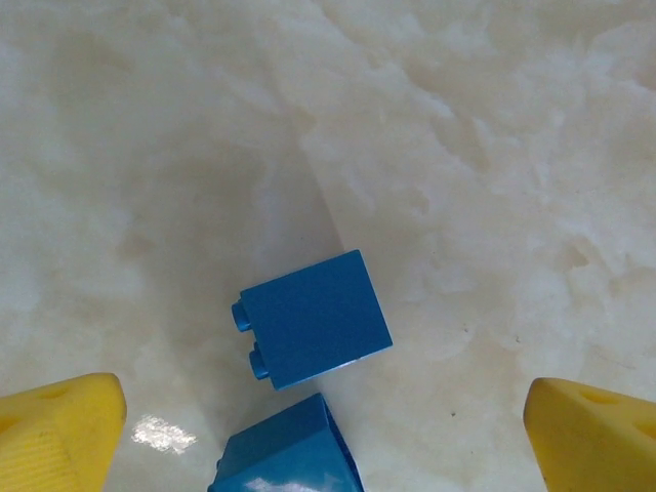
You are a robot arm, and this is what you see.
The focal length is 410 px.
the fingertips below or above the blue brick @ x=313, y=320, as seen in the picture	below
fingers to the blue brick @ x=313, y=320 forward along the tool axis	3 centimetres
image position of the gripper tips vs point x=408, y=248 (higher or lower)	lower
